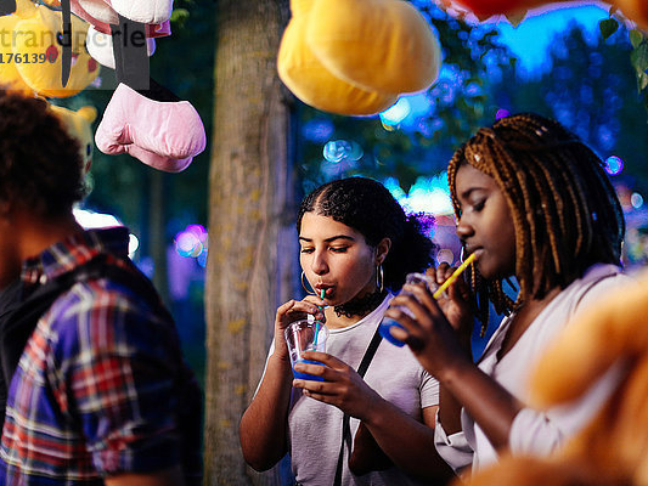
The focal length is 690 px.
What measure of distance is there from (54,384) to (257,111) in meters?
2.79

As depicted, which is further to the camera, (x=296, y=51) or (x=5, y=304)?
(x=5, y=304)

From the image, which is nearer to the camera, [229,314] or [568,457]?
[568,457]

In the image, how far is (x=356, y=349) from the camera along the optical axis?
249 cm

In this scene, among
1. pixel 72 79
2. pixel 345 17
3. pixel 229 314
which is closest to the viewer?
pixel 345 17

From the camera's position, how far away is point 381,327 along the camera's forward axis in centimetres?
178

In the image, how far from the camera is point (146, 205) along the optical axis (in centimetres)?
1385

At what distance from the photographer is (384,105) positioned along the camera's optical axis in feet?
5.96

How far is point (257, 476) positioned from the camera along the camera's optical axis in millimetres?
3783

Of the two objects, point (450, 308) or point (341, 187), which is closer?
point (450, 308)

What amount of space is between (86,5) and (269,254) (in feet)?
5.44

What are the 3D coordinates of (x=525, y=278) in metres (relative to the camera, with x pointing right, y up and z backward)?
(0.50, -0.09, -1.72)

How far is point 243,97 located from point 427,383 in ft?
7.40

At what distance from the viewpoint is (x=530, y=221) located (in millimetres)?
1679

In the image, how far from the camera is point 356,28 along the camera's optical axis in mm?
1584

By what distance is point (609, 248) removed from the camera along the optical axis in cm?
172

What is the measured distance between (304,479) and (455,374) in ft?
3.57

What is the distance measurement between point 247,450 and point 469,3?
6.11ft

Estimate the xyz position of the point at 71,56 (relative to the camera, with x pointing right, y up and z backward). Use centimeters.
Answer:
(-107, 79, -295)

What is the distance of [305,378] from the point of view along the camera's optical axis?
2.16 meters

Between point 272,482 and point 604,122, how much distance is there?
2523 centimetres

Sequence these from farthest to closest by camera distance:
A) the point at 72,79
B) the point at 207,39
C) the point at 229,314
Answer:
1. the point at 207,39
2. the point at 229,314
3. the point at 72,79

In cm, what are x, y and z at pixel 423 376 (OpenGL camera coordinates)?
(34, -45, -235)
